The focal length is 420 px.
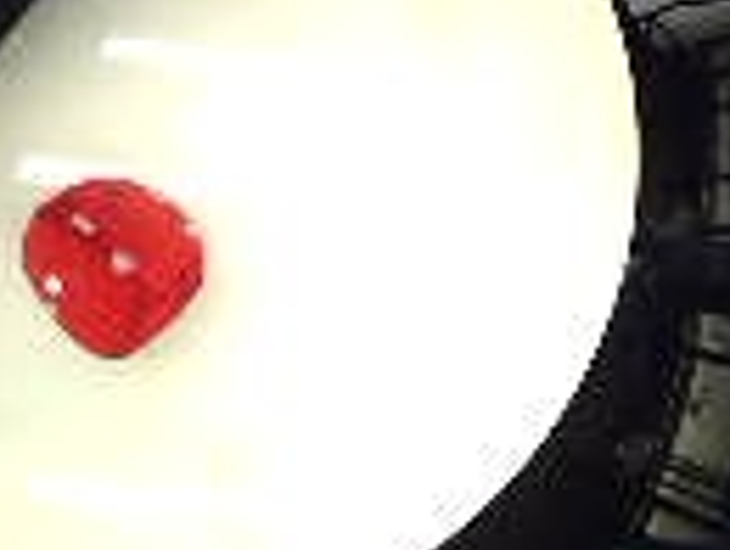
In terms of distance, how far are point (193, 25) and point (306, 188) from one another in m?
0.156

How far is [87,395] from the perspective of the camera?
0.258 metres

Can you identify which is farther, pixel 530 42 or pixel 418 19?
pixel 530 42

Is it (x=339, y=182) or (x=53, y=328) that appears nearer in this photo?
(x=53, y=328)

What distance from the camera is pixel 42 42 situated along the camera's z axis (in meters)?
0.237

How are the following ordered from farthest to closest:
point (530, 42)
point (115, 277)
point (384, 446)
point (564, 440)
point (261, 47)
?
point (564, 440) > point (530, 42) > point (384, 446) > point (261, 47) > point (115, 277)

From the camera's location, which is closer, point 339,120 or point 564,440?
point 339,120

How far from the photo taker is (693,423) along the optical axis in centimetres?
183.5

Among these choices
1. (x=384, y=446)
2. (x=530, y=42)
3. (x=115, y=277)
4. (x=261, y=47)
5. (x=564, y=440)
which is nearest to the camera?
(x=115, y=277)

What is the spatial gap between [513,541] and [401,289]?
1.513 m

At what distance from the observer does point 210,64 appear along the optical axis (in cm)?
28.8

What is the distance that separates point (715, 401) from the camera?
1763mm

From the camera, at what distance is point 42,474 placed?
0.790 feet

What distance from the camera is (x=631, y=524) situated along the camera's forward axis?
130.8cm

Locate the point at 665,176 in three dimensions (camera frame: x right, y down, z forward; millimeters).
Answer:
(1421, -478, 1721)

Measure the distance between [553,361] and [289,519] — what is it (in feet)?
1.007

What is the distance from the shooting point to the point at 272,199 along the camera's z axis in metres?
0.309

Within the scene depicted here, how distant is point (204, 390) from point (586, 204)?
42.4cm

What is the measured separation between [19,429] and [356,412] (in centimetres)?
26.5

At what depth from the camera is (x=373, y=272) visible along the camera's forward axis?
34.1 cm

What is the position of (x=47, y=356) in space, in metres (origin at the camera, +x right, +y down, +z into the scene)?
(-0.224, 0.055, 0.247)

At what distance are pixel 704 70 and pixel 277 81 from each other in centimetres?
288.9

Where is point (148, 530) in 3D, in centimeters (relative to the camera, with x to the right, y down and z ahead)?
(-16.9, 20.0, 27.1)
